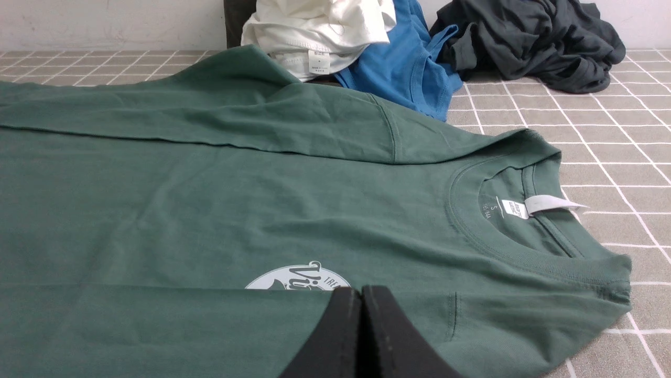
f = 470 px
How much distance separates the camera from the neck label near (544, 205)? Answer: Approximately 0.380 m.
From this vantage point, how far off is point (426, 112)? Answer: Approximately 0.521 m.
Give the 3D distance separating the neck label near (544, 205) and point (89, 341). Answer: Approximately 0.336 m.
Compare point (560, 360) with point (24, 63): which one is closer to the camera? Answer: Point (560, 360).
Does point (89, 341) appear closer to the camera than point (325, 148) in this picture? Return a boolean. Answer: True
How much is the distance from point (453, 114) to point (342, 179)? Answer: Approximately 0.181 m.
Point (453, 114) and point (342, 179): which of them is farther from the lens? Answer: Point (453, 114).
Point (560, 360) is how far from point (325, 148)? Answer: Approximately 0.284 m.
